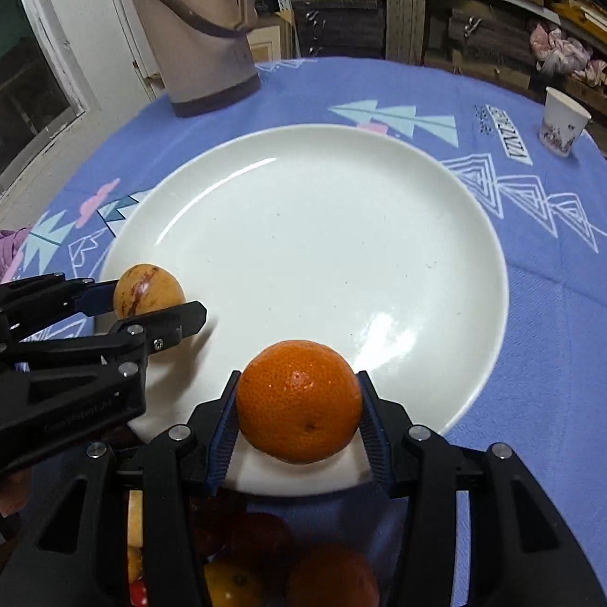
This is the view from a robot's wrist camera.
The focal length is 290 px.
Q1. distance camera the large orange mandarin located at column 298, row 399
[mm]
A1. The camera is 90 mm from the large orange mandarin located at column 298, row 399.

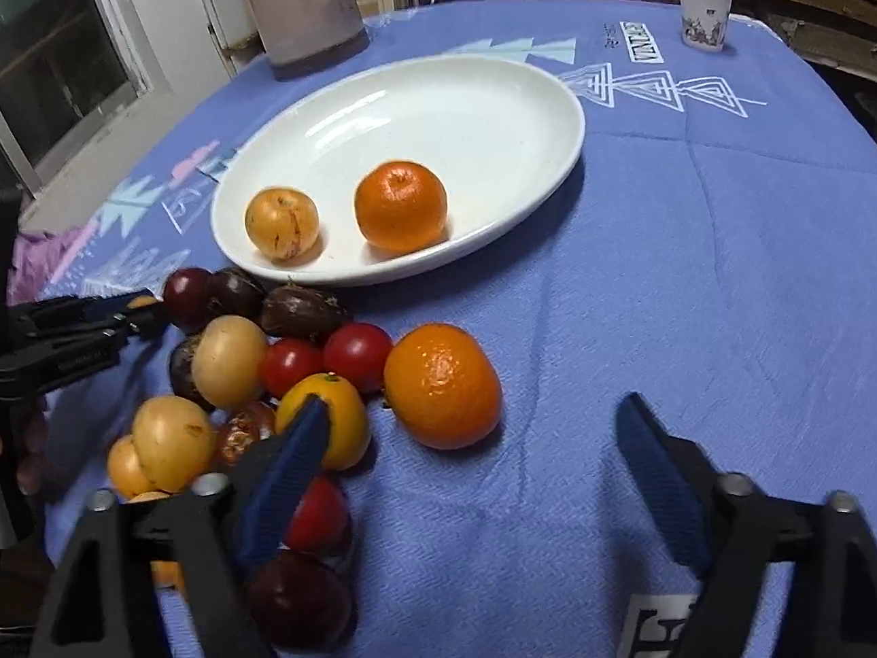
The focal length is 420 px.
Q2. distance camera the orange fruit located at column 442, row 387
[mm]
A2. The camera is 134 mm from the orange fruit located at column 442, row 387.

